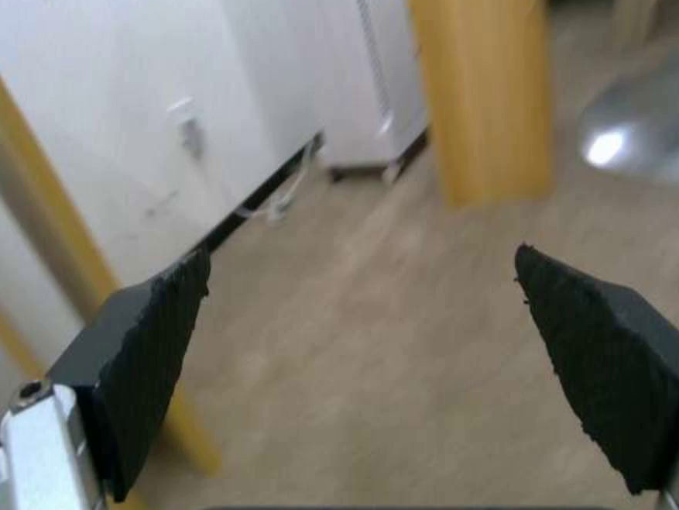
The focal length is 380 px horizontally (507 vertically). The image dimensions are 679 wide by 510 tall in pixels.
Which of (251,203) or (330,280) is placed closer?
(330,280)

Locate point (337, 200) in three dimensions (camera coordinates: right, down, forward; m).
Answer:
(-0.011, -0.133, 1.219)

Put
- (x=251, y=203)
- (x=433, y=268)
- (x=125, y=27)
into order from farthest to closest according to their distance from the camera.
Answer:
(x=251, y=203) > (x=125, y=27) > (x=433, y=268)

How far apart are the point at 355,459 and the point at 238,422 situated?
25.5 centimetres

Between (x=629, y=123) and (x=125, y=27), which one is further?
(x=125, y=27)

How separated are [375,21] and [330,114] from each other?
26.8 centimetres

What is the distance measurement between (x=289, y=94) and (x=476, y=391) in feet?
4.253

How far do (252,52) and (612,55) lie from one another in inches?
47.32

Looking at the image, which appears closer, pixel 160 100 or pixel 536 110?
pixel 536 110

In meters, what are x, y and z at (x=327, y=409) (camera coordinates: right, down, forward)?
(-0.021, 0.194, 0.630)

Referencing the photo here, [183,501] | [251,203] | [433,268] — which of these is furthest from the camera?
[251,203]

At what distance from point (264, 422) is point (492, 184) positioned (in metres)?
0.613

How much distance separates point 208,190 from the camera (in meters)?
1.331

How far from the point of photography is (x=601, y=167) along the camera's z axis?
79.0 centimetres

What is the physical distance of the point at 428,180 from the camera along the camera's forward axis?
1070mm

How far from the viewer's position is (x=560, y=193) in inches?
31.07

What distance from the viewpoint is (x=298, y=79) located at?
1.617 metres

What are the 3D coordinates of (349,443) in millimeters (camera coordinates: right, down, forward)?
(14, 213, 566)

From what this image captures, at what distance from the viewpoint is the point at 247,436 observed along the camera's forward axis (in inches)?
25.94

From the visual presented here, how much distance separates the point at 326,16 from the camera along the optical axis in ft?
3.446

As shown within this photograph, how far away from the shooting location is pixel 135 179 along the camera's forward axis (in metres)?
1.147

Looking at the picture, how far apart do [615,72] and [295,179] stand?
3.533 feet

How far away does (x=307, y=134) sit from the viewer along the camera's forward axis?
5.516 feet
